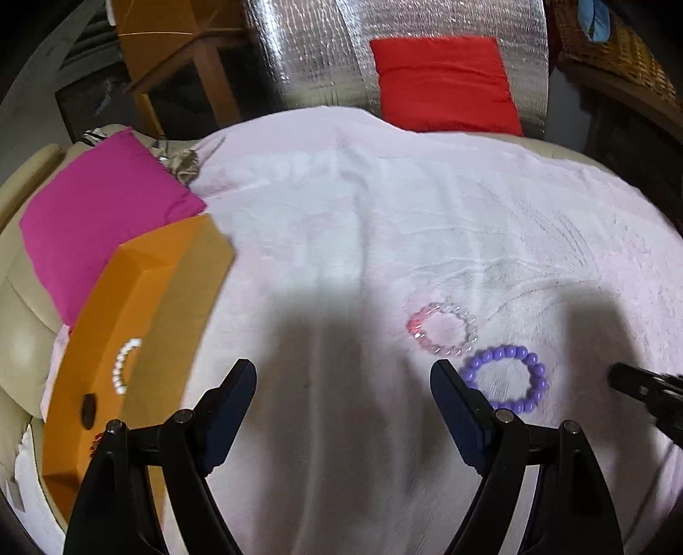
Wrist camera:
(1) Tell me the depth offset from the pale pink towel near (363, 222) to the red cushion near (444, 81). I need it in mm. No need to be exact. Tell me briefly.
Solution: The red cushion near (444, 81) is 221 millimetres farther back.
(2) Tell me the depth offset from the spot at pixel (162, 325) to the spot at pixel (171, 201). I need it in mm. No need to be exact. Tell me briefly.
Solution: The spot at pixel (171, 201) is 222 millimetres farther back.
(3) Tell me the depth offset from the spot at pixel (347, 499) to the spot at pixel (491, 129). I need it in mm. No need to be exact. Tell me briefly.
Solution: The spot at pixel (491, 129) is 379 millimetres farther back.
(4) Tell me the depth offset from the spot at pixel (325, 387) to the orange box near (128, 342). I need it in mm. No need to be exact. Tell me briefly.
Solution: The orange box near (128, 342) is 61 millimetres farther back.
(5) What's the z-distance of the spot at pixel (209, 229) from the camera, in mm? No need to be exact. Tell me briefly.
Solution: Maybe 232 millimetres.
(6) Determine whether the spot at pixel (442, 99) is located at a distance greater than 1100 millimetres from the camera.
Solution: No.
